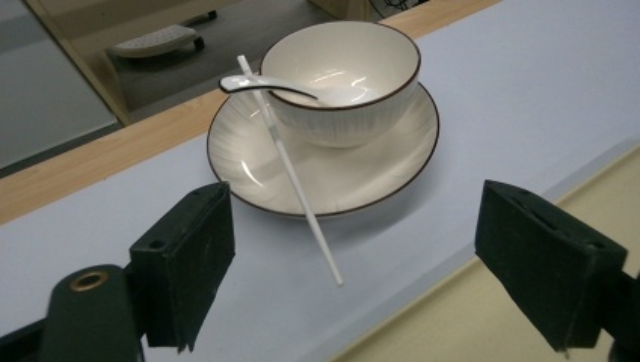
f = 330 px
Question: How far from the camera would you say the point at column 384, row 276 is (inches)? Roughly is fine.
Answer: 8

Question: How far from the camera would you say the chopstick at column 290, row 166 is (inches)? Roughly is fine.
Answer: 9

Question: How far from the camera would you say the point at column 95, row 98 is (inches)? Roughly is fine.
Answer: 45

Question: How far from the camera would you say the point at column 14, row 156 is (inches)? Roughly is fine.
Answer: 44

